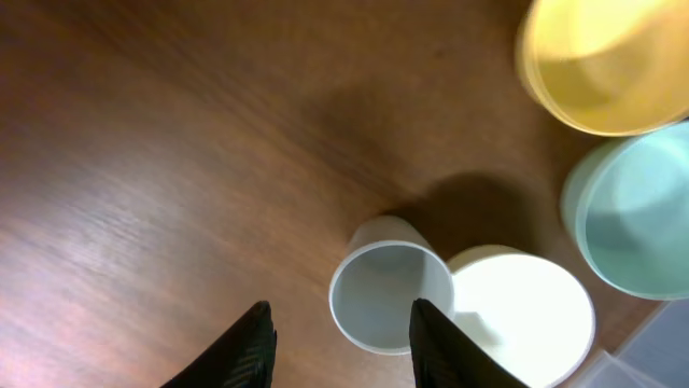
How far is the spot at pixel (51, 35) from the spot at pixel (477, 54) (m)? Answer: About 0.331 meters, straight-line.
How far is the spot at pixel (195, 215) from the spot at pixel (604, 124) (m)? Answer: About 0.315 meters, straight-line.
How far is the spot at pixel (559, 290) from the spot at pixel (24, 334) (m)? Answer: About 0.490 meters, straight-line.
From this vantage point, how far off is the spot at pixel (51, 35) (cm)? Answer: It's roughly 27.4 centimeters from the lens.
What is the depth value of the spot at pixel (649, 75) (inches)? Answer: Its depth is about 9.2 inches.
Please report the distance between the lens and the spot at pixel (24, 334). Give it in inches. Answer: Estimated at 13.6 inches.
